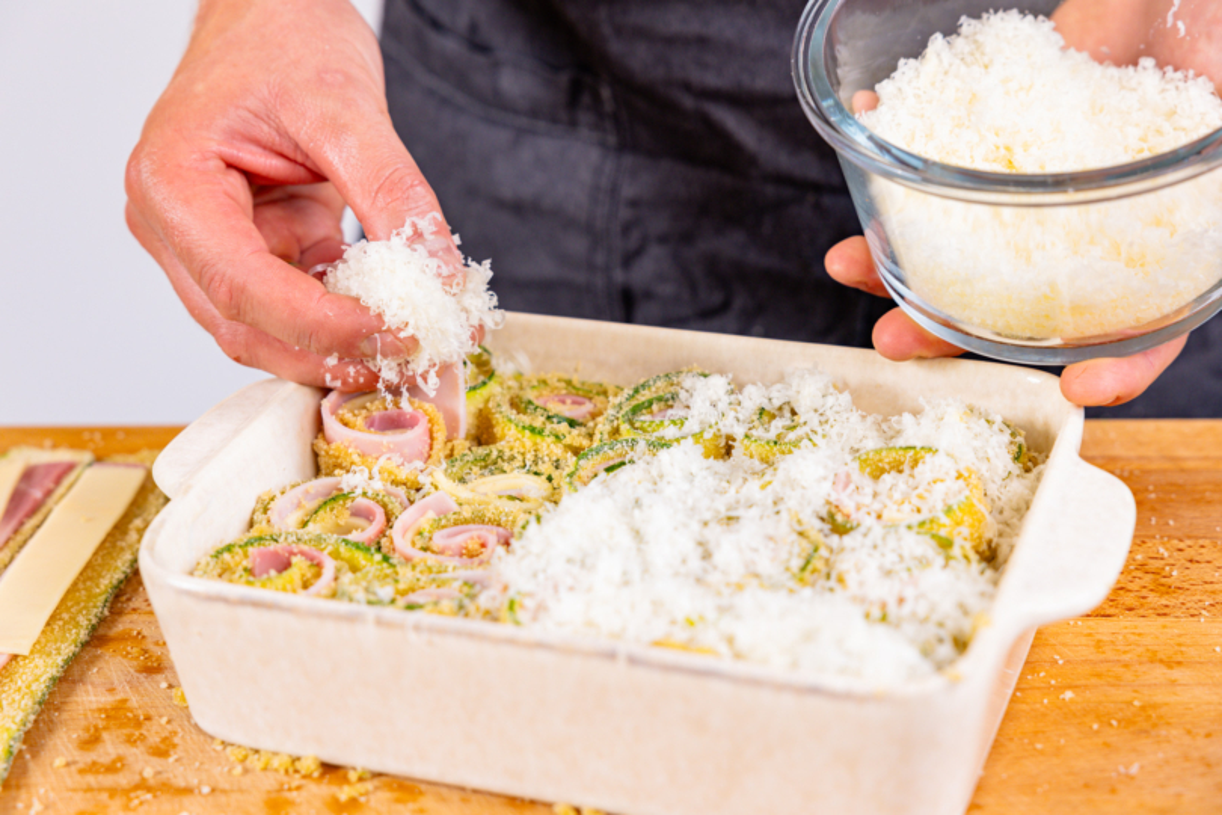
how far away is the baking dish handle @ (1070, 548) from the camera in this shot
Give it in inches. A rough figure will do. 18 inches
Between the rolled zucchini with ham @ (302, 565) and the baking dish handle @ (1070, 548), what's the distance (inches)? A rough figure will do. 10 inches
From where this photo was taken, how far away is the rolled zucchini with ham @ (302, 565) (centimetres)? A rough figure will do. 50 centimetres
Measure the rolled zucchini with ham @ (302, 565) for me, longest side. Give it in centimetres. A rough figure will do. 7 centimetres
